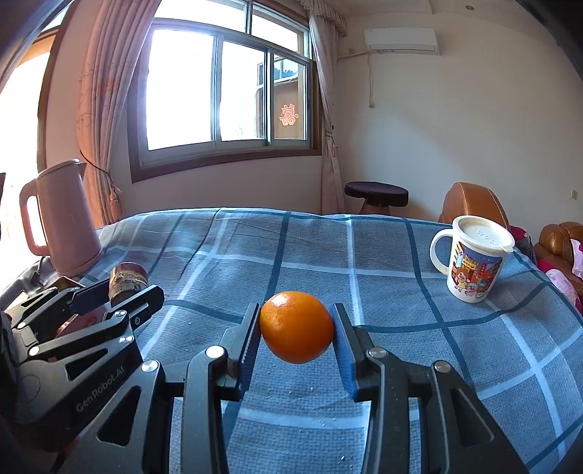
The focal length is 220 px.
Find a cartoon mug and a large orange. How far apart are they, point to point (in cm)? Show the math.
Cartoon mug: pixel (480, 245), depth ≈ 19.2 cm
Large orange: pixel (296, 325), depth ≈ 9.5 cm
Difference across the image ≈ 21.9 cm
Depth difference = 19.2 − 9.5 = 9.7 cm
Distance = √(difference across the image² + depth difference²) = √(21.9² + 9.7²) = 24.0 cm
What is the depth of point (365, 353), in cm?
7.4
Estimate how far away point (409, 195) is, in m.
2.063
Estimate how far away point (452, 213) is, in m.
1.161
